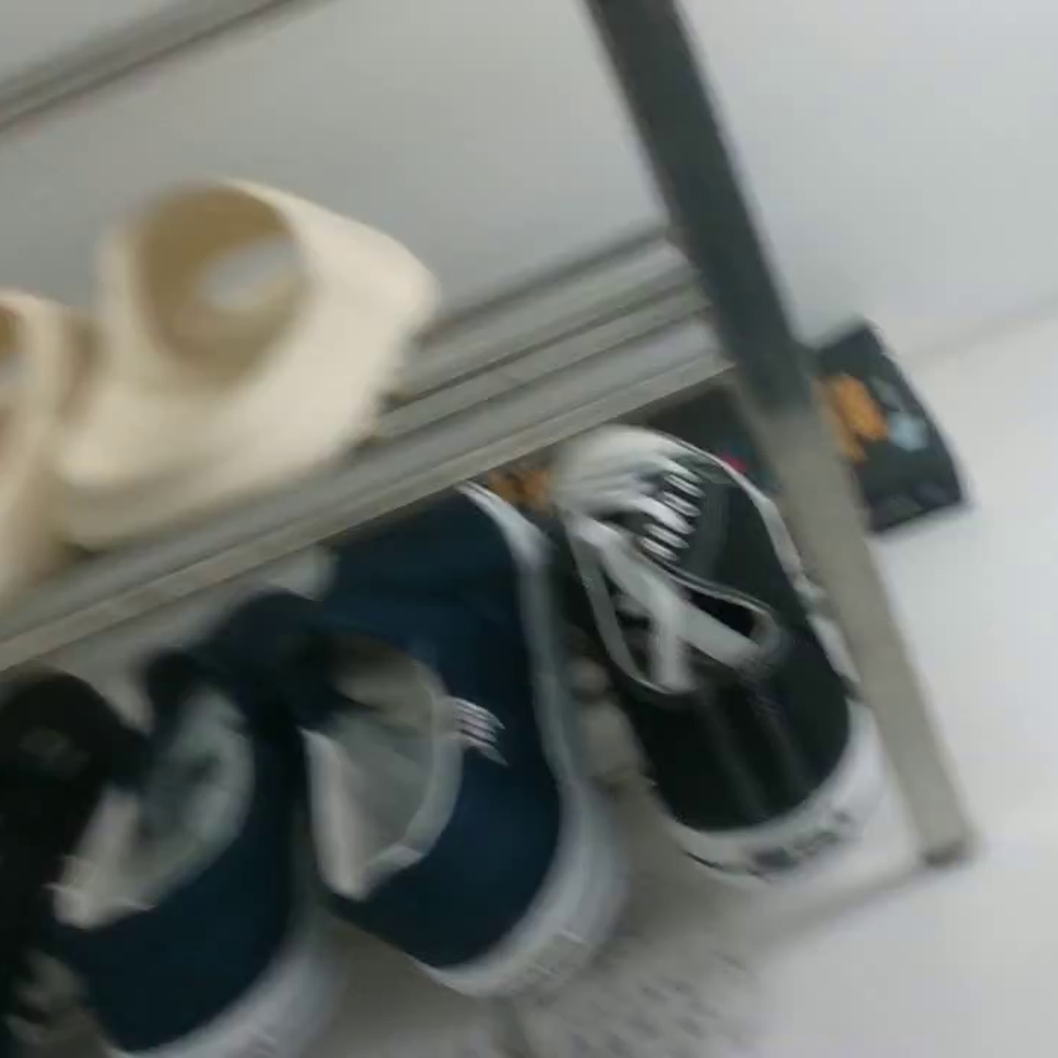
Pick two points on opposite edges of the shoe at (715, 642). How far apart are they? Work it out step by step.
Physical size ≈ 7.0 cm
Endpoints: (616, 689), (818, 594)
Size in pixels = √((818 − 616)² + (689 − 594)²) = 223 px
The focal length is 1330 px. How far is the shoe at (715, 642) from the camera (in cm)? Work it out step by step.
Depth = focal length × physical size / size in pixels = 1330 × 7.0 / 223 = 41.7 cm
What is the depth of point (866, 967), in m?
0.46
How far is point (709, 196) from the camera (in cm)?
33.3
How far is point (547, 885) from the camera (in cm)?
40.3
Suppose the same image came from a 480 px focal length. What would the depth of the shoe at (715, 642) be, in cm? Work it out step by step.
Depth = focal length × physical size / size in pixels = 480 × 7.0 / 223 = 15.1 cm
